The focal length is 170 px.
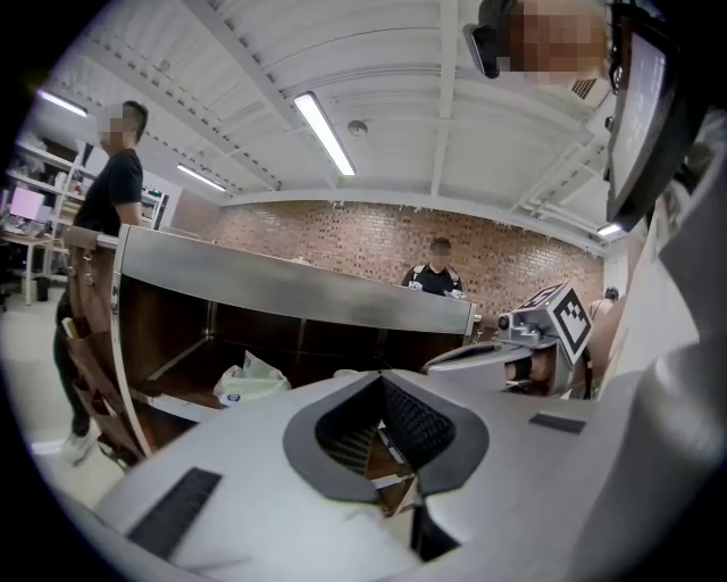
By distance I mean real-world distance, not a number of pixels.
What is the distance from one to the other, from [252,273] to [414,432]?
24.3 cm

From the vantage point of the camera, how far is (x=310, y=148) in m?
1.761

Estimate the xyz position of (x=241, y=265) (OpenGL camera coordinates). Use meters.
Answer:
(-0.172, 0.029, -0.198)

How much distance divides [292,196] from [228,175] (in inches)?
60.81

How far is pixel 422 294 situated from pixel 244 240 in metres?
3.683

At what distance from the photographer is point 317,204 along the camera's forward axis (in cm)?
259.9

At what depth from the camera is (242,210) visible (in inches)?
116.37

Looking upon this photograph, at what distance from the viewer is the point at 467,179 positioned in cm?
184.1

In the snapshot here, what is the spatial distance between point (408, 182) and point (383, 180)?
386mm

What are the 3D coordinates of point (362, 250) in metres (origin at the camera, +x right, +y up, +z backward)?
(-0.087, 0.515, -2.380)

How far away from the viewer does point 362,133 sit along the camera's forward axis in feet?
4.113

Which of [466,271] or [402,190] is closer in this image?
[466,271]

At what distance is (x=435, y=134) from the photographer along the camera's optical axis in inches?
52.85

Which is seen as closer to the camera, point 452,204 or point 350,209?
point 452,204

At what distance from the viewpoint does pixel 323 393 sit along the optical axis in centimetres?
7.3

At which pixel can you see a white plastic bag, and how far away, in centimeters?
(252, 381), 27.4 centimeters

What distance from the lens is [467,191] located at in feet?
6.857

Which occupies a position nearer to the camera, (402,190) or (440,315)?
(440,315)

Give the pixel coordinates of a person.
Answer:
(108, 193)
